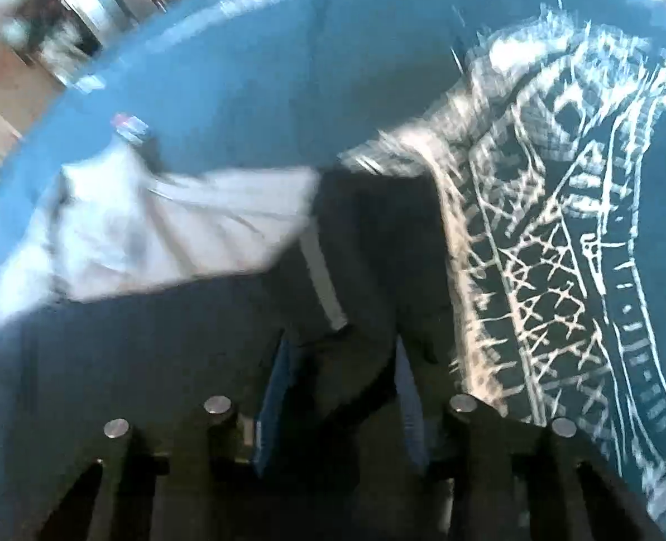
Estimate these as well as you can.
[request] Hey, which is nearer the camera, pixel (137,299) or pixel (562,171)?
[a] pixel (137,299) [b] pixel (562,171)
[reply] b
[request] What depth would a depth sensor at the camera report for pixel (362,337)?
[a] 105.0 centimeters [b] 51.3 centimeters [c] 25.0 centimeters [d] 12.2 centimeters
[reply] d
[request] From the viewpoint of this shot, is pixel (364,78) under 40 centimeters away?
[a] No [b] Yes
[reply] b
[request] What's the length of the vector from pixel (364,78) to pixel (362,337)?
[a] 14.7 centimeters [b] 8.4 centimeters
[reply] a
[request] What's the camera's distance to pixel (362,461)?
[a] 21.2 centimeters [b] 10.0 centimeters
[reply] b
